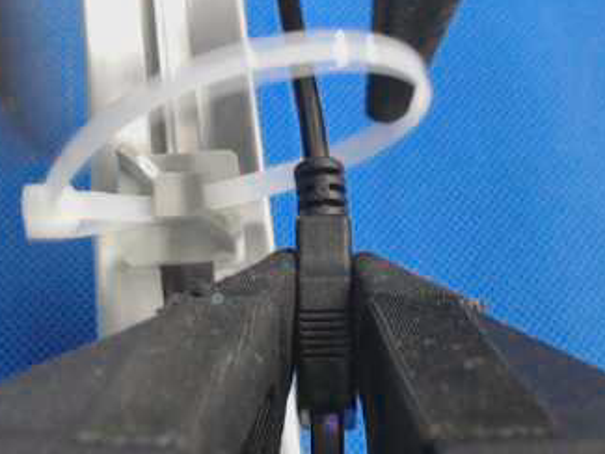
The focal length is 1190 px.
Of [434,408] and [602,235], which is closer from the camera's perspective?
[434,408]

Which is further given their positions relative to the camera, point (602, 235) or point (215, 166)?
point (602, 235)

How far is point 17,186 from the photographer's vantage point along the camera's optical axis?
0.731 feet

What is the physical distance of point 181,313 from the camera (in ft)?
0.382

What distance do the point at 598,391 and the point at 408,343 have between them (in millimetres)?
24

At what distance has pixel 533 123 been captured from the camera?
23.8 cm

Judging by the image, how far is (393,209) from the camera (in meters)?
0.226

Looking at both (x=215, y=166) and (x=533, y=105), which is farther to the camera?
(x=533, y=105)

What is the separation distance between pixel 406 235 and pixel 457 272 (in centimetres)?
1.2

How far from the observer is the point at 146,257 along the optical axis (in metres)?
0.170

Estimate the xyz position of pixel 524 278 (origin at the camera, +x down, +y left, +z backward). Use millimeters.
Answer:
(10, -41, -220)

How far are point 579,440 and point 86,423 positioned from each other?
3.2cm

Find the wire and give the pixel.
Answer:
[324, 339]

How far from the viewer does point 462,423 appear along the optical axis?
81 mm

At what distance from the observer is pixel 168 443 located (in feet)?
0.245

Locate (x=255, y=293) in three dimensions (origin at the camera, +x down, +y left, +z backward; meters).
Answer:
(0.007, 0.005, -0.130)

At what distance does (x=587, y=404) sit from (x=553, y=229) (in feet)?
0.481

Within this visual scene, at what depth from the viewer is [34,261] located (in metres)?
0.215
